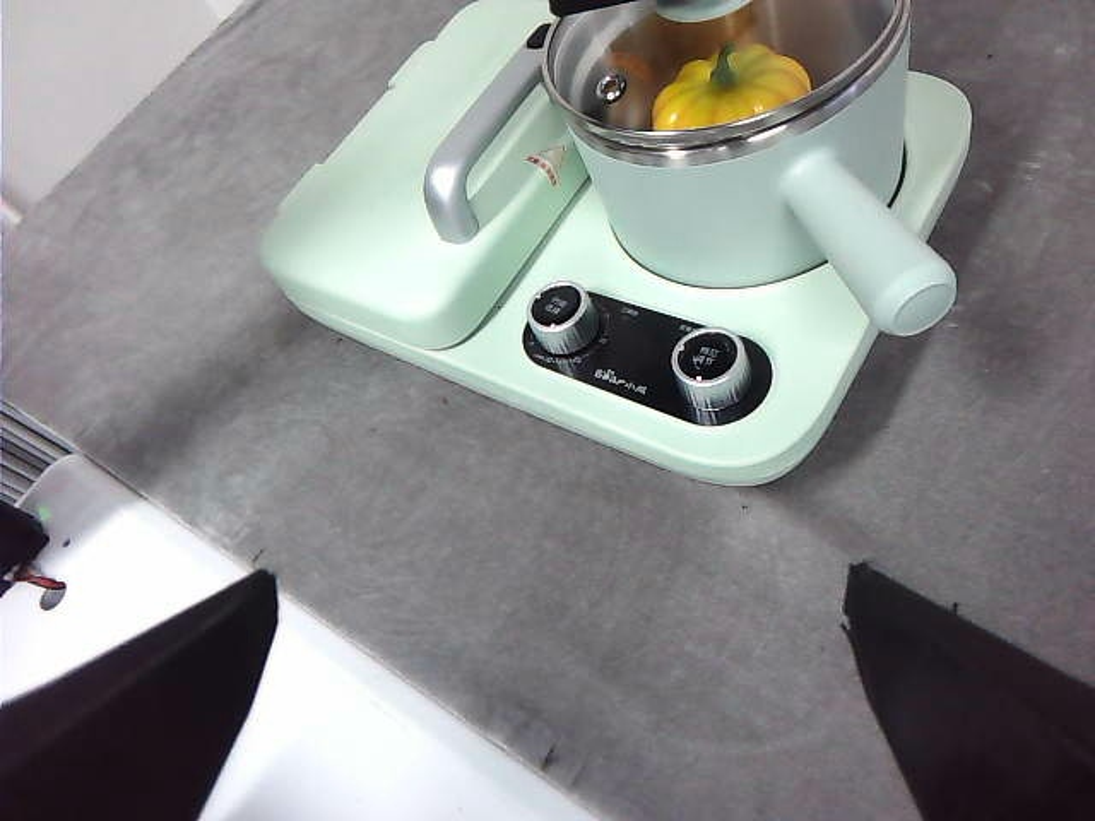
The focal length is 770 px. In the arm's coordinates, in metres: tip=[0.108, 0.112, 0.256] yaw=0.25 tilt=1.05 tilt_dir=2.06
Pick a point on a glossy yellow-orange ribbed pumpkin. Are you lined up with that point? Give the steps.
Glossy yellow-orange ribbed pumpkin: pixel (734, 88)
Spot straight below the gripper: below the picture
Offset right in the picture ≈ 0.041 m
Offset up in the picture ≈ 0.301 m
Picture right, in the arm's axes = (cos(yaw), sin(yaw)) = (cos(0.25), sin(0.25)) = (0.969, 0.247)
Picture up, in the arm's axes = (-sin(yaw), cos(yaw)) = (-0.247, 0.969)
Move = offset right × picture right + offset up × picture up = 0.041 × (0.969, 0.247) + 0.301 × (-0.247, 0.969) = (-0.035, 0.302) m
Goal = tip + move = (0.108, 0.112) + (-0.035, 0.302) = (0.073, 0.414) m
Distance to move = √((-0.035)² + 0.302²) = 0.304 m
Lined up (within 0.02 m)? 0.304 ≥ 0.02, so no
